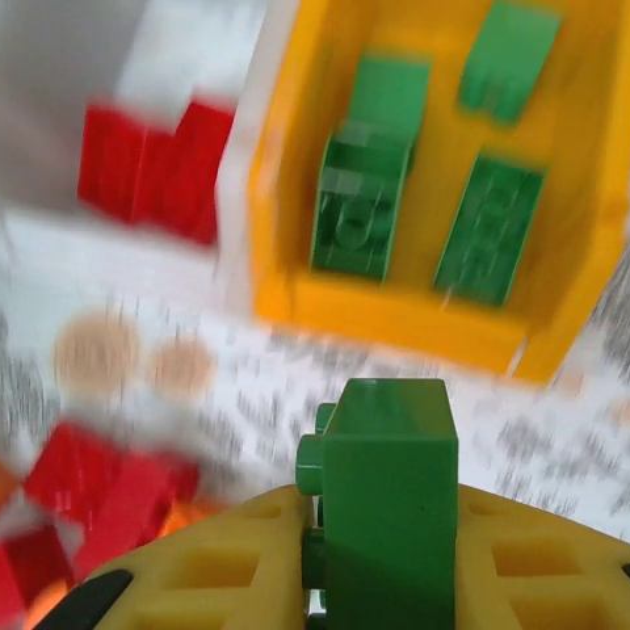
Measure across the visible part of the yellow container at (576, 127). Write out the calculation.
Actual span ≈ 12.1 cm
Opposite edges: (259, 145), (628, 195)
Span in the image = √((628 − 259)² + (195 − 145)²) = 372 px
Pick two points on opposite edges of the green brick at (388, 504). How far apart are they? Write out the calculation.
Actual span ≈ 1.8 cm
Opposite edges: (323, 504), (457, 504)
Span in the image = 457 − 323 = 134 px
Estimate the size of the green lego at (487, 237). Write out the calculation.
Actual span ≈ 5.9 cm
Opposite edges: (468, 297), (510, 166)
Span in the image = √((510 − 468)² + (297 − 166)²) = 138 px
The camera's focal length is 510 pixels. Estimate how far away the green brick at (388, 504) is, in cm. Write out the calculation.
Distance = focal length × actual span / span in the image = 510 × 1.8 / 134 = 6.9 cm
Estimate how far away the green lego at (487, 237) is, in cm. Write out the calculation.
Distance = focal length × actual span / span in the image = 510 × 5.9 / 138 = 21.8 cm
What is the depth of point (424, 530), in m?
0.07
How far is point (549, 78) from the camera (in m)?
0.24
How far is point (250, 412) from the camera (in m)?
0.23
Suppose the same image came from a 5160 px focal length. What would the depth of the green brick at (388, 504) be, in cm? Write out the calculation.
Distance = focal length × actual span / span in the image = 5160 × 1.8 / 134 = 69.3 cm
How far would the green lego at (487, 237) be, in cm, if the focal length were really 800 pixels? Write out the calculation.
Distance = focal length × actual span / span in the image = 800 × 5.9 / 138 = 34.2 cm
